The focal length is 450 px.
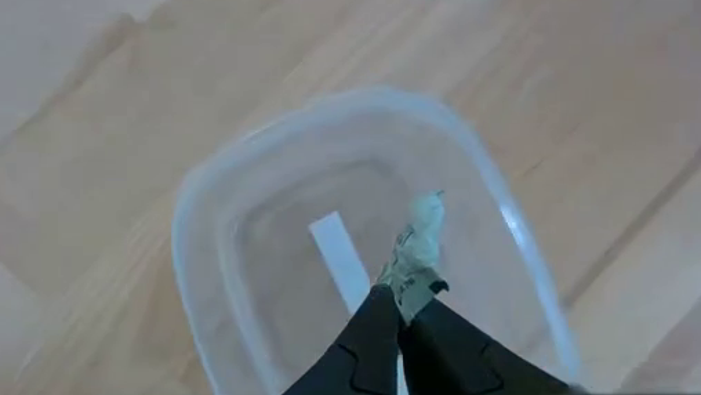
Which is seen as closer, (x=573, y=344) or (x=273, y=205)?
(x=273, y=205)

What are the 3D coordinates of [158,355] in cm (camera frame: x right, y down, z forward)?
(-6.5, 5.3, 14.7)

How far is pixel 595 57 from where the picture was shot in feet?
0.568

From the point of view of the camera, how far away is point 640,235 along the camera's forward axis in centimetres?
17.7

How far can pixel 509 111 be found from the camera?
0.550 feet

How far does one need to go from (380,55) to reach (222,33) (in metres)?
0.054

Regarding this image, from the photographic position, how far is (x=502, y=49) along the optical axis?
0.548ft

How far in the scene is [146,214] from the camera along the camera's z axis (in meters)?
0.147

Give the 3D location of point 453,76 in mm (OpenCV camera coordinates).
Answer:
(37, -44, 164)

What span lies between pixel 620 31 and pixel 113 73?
18.5cm

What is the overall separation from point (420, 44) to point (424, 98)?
1.9cm

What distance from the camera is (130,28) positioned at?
0.480 feet

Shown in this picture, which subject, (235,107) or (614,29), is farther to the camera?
(614,29)

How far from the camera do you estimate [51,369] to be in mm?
142

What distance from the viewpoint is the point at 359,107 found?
0.158 metres

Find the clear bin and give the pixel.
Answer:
(217, 203)

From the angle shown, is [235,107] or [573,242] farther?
[573,242]

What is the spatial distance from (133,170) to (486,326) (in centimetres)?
13.7
